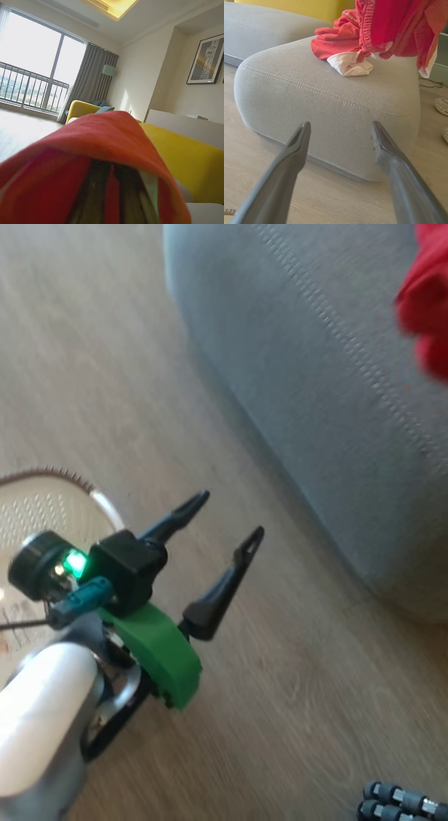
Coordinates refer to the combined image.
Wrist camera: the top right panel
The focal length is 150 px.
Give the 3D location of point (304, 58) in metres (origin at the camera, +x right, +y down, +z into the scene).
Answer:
(-0.094, -0.156, 0.449)

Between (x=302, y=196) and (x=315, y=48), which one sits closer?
(x=315, y=48)

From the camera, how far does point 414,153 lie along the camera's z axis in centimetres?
69.9

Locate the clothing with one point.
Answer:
(393, 25)

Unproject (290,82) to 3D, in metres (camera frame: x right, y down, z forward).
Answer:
(-0.119, -0.077, 0.400)

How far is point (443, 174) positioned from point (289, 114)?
68.1cm

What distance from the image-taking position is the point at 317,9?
1148mm

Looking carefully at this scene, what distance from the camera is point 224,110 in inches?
30.23

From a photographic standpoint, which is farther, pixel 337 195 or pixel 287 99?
pixel 337 195

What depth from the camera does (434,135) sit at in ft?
2.686

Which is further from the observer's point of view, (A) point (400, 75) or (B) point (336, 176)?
(B) point (336, 176)

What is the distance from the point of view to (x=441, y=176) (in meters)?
0.618

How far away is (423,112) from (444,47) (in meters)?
0.771

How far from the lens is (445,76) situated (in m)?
1.322

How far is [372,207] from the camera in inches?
19.64

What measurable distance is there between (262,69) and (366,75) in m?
0.288

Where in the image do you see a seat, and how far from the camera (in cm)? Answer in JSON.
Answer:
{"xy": [340, 124], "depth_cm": 38.2}

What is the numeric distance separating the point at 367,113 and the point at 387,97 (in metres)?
0.065

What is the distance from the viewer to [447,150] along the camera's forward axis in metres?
0.741
